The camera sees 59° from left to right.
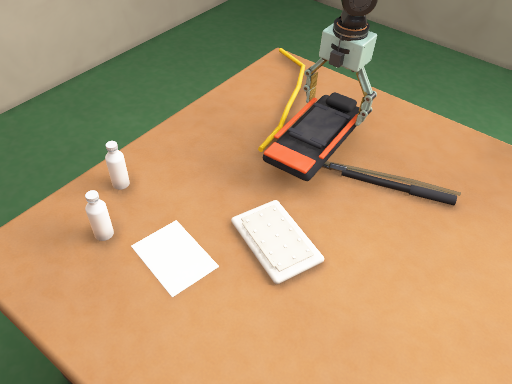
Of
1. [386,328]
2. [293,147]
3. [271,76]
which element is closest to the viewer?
[386,328]

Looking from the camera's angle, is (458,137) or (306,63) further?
(306,63)

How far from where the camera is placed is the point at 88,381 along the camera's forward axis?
0.877 metres

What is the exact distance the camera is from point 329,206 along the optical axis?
1213 mm

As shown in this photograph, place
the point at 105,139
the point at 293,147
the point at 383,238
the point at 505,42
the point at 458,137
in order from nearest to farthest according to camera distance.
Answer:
1. the point at 383,238
2. the point at 293,147
3. the point at 458,137
4. the point at 105,139
5. the point at 505,42

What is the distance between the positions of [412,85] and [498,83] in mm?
586

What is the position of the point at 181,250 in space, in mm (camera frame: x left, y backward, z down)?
(178, -1093, 140)

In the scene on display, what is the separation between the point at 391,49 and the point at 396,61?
16.1cm

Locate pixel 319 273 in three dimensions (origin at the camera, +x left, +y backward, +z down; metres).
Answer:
(-0.148, -1.067, 0.190)

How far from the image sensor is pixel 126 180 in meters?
1.215

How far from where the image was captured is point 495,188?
4.217ft

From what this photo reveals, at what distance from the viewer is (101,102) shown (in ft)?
8.794

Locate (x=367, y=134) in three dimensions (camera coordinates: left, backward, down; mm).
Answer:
(-349, -1429, -180)

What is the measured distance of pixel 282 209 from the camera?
117.5 cm

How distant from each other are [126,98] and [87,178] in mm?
1588

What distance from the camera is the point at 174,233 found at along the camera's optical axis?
112.7 centimetres

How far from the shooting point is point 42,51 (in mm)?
2595

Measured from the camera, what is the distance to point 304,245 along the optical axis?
3.584ft

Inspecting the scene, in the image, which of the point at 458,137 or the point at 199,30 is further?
the point at 199,30

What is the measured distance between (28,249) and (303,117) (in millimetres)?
800

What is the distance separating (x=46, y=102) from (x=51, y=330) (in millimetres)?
2056

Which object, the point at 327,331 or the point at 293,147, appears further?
the point at 293,147

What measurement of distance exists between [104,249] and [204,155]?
0.403m
